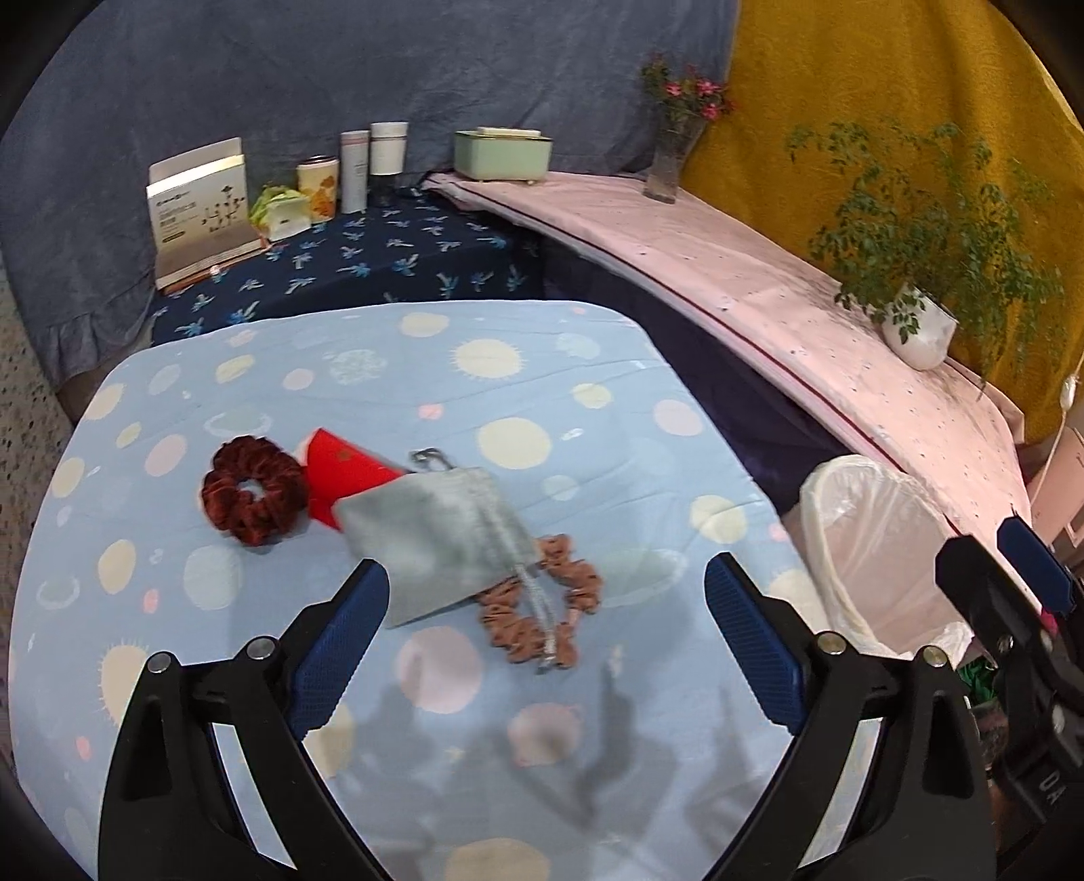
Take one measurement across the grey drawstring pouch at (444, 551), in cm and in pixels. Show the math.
Real span: about 7.4 cm
Edge pixels: (408, 474), (467, 598)
Span in pixels = sqrt((467 - 408)^2 + (598 - 474)^2) = 137 px
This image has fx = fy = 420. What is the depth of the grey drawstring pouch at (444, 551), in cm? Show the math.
Distance from the camera = focal length * real span / span in pixels = 420 * 7.4 / 137 = 22.7 cm
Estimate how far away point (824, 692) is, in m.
0.051
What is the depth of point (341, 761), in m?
0.141
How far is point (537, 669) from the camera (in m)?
0.197
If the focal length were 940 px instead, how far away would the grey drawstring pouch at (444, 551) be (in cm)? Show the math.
Distance from the camera = focal length * real span / span in pixels = 940 * 7.4 / 137 = 50.8 cm
